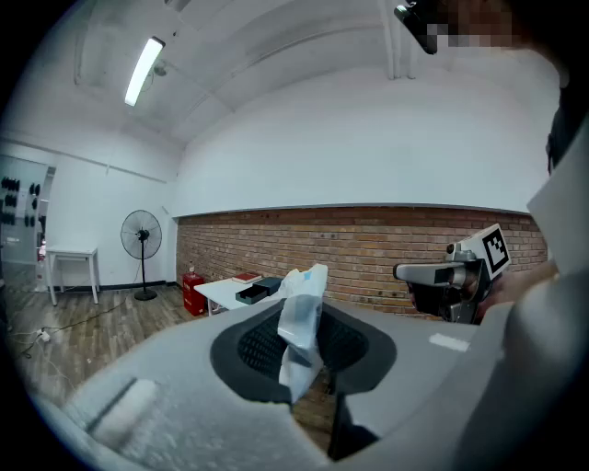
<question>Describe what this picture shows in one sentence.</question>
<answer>A wide-angle view from a gripper shows a crumpled white item at its dark jaws, in a room with white walls, a band of brick, a standing fan and a person holding another device at the right.</answer>
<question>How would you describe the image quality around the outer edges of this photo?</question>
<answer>Dark and distorted, like a fisheye view</answer>
<question>What distance is the box at (253,292) from the camera at?</question>
<answer>86.6 cm.</answer>
<question>what is distance of the point at (318,194) to the camera</question>
<answer>102.8 cm.</answer>
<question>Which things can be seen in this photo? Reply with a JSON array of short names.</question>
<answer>["standing fan", "white tables", "red box", "brick wall", "ceiling light", "crumpled white item", "handheld device with a black-and-white marker", "person", "wood-look floor"]</answer>
<question>What's the depth to the point at (247,176)?</question>
<answer>137.5 cm.</answer>
<question>From this vantage point, how far off is the point at (303,338)?</question>
<answer>8.2 cm.</answer>
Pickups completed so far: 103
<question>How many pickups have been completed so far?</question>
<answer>So far, 103 pickups have been completed.</answer>
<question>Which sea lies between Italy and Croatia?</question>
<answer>The Adriatic Sea</answer>
